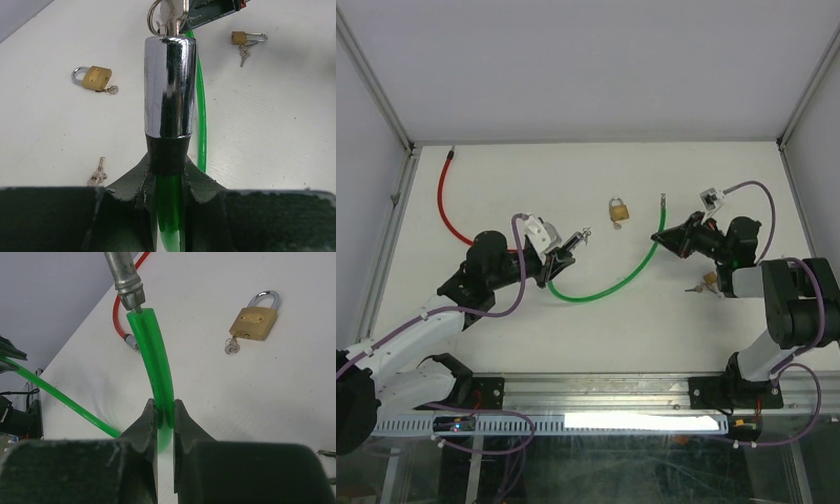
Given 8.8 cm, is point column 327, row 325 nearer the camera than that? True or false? false
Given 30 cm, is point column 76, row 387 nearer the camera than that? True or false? false
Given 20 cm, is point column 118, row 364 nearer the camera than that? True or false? false
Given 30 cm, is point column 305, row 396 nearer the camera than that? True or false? true
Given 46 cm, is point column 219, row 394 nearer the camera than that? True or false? true
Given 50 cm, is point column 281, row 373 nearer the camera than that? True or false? true
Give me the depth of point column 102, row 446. around 3.4 cm
